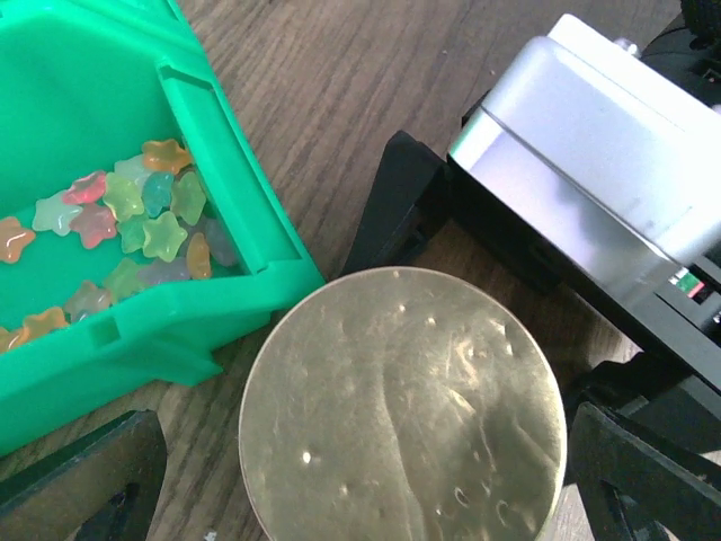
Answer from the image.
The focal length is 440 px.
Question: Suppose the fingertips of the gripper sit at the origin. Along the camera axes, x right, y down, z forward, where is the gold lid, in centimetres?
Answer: (0.9, 0.0, 1.7)

